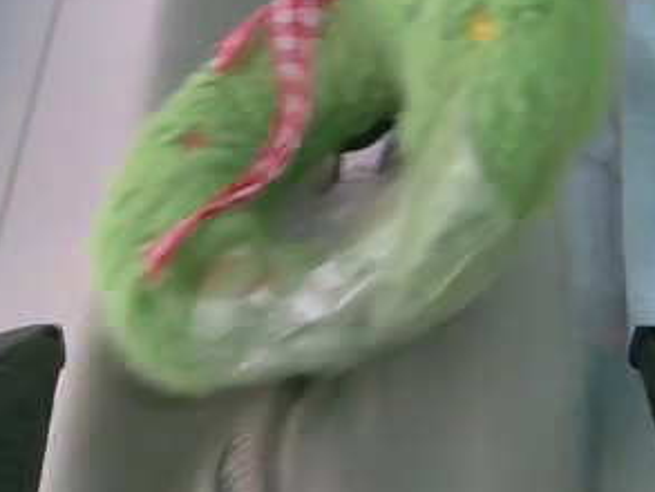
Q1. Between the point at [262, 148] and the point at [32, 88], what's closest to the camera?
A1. point at [262, 148]

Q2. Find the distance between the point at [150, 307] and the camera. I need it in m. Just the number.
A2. 0.09

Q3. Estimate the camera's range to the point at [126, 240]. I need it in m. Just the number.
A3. 0.10

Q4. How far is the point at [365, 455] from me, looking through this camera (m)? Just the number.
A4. 0.09

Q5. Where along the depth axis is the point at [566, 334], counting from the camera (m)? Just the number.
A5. 0.10

